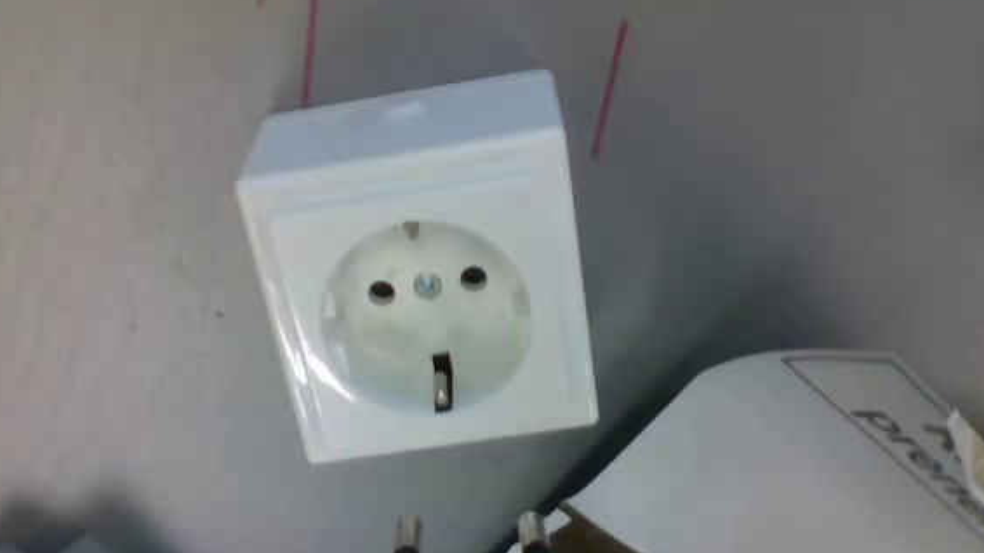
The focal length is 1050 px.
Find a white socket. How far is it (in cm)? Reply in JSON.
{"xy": [409, 218], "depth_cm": 18.8}
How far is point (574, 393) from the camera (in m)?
0.205
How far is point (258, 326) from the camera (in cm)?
25.4
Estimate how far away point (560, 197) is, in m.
0.189
